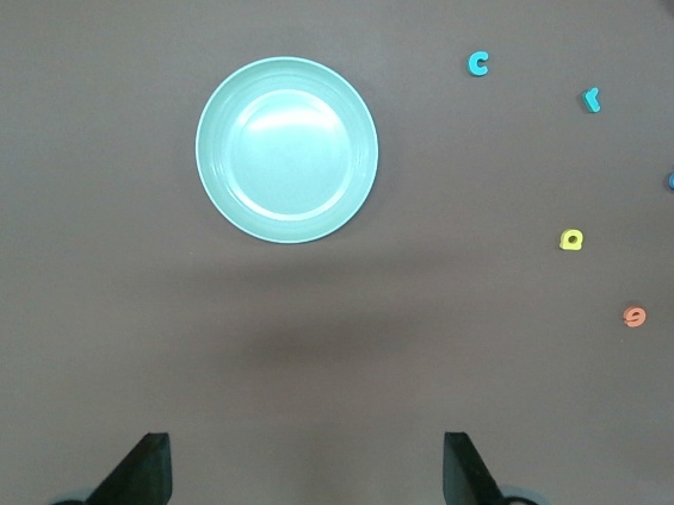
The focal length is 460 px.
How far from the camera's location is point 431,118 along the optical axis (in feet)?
1.733

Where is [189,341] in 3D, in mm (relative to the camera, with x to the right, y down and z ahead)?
(-181, 109, 563)

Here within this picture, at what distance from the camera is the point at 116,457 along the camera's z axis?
588 millimetres

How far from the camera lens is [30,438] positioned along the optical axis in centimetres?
57.7

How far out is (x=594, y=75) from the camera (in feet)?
1.735

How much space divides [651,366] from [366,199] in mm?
443

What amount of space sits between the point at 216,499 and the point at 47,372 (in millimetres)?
273

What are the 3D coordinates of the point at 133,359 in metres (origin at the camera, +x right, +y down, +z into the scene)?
(-0.252, 0.132, 0.564)

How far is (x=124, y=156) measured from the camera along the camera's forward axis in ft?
1.701

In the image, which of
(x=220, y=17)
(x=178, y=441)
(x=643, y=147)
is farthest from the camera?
(x=178, y=441)

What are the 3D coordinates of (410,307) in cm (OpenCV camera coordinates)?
(9.1, 6.9, 56.9)

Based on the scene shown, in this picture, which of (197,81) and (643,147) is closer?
(197,81)

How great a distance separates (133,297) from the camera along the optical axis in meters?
0.549

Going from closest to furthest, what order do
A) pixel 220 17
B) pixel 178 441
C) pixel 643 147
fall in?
pixel 220 17 < pixel 643 147 < pixel 178 441

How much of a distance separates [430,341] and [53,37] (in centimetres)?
54.4

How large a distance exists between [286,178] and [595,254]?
38.9cm

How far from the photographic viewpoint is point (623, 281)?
0.578 m

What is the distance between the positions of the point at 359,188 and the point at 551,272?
26.4 centimetres

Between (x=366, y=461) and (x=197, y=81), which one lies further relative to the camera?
(x=366, y=461)

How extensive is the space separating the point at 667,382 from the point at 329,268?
48.2 cm

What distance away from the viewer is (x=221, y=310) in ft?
1.831

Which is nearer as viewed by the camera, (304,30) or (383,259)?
(304,30)

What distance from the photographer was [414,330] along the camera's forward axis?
57.5 cm
